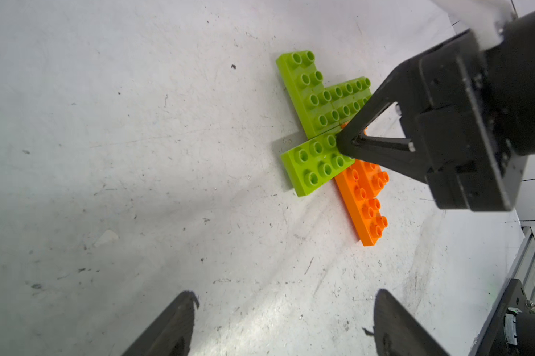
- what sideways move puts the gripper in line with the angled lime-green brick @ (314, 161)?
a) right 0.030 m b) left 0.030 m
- a
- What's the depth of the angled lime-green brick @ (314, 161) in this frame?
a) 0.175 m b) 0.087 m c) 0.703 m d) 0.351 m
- a
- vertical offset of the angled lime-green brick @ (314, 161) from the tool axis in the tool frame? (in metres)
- Up 0.009 m.
